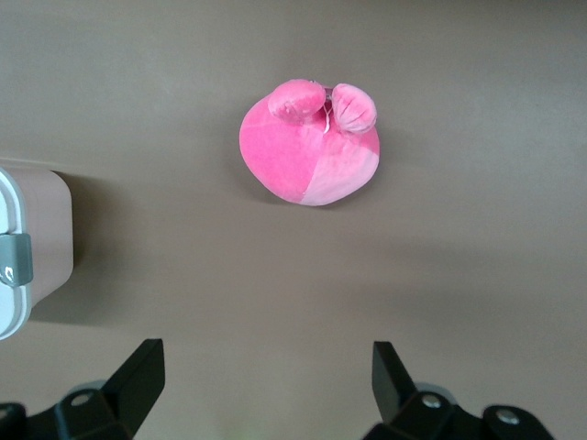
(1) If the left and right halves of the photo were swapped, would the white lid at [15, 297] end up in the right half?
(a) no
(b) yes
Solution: (b)
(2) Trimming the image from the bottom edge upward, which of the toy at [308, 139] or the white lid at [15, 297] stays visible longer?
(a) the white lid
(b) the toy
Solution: (b)
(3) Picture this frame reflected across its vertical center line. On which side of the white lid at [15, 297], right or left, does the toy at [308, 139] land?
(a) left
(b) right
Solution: (a)
